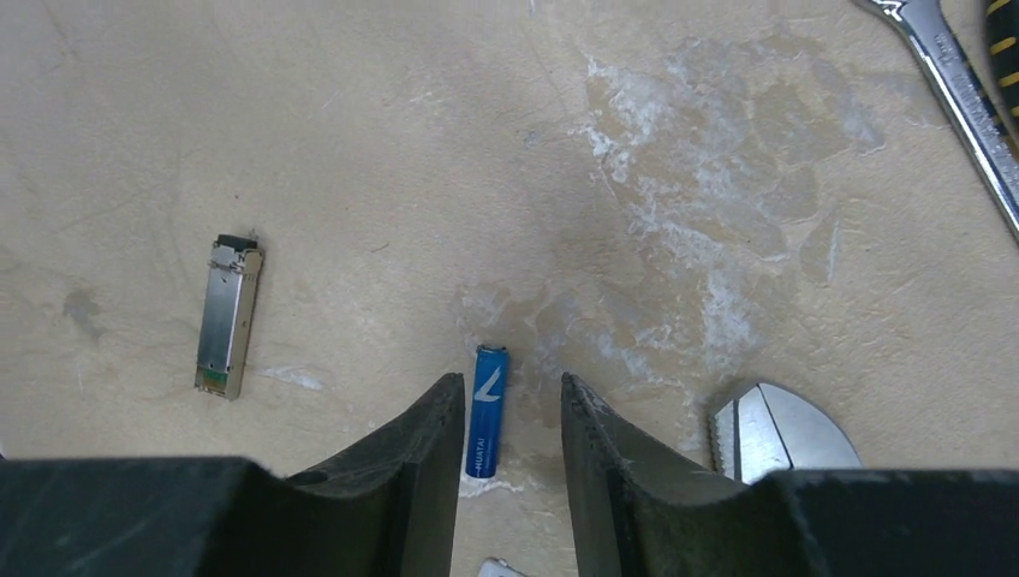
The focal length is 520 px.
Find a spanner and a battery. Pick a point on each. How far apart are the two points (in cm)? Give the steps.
Spanner: pixel (922, 36), depth ≈ 15.1 cm
Battery: pixel (493, 357), depth ≈ 16.8 cm
Gap across the image ≈ 15.8 cm
Depth gap = 16.8 - 15.1 = 1.7 cm
Straight-line distance = sqrt(gap across the image^2 + depth gap^2) = sqrt(15.8^2 + 1.7^2) = 15.9 cm
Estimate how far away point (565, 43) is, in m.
0.170
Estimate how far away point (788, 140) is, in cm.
16.0
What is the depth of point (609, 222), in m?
0.169
